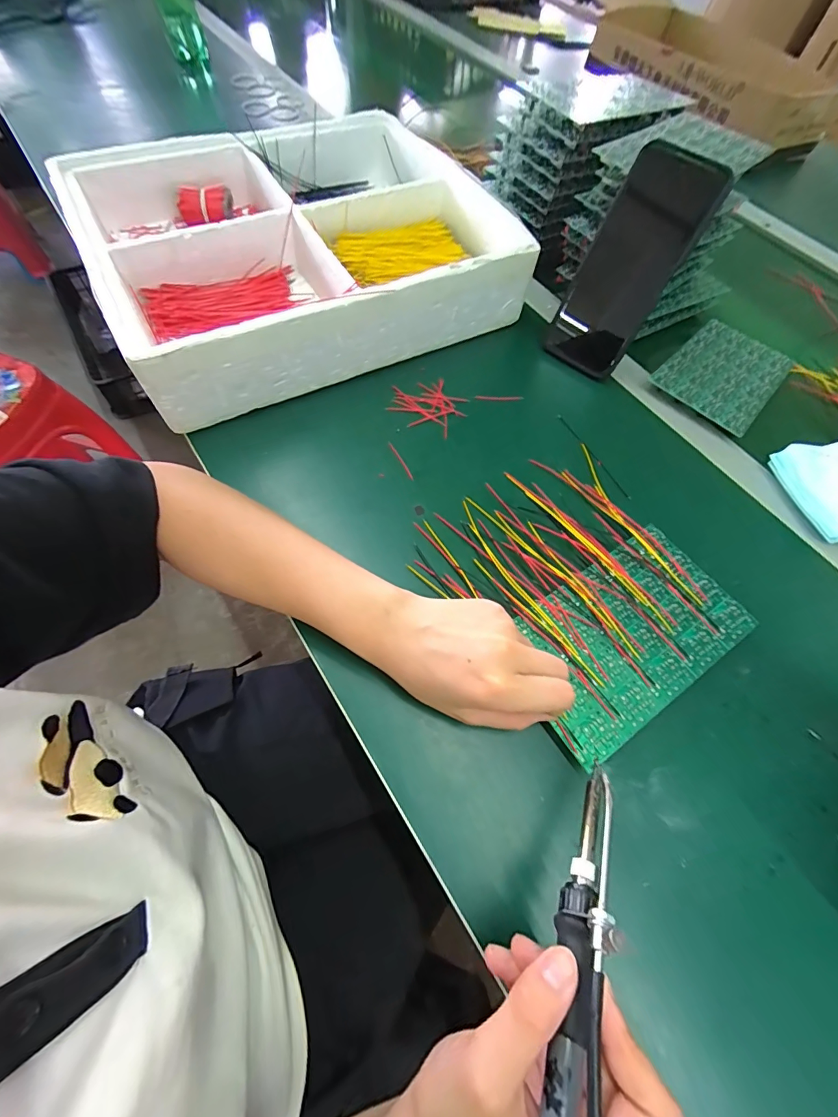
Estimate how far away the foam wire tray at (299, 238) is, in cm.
43.2
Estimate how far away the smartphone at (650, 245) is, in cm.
38.2
